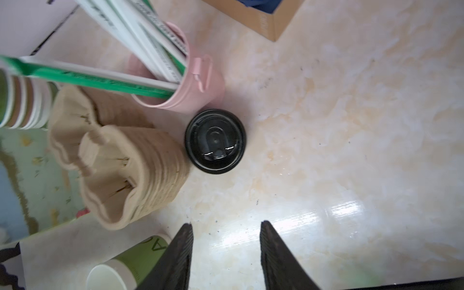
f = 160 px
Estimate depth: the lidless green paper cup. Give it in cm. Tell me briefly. Looks like 21.8 centimeters.
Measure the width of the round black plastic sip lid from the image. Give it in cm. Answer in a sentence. I'd estimate 9.1 centimeters.
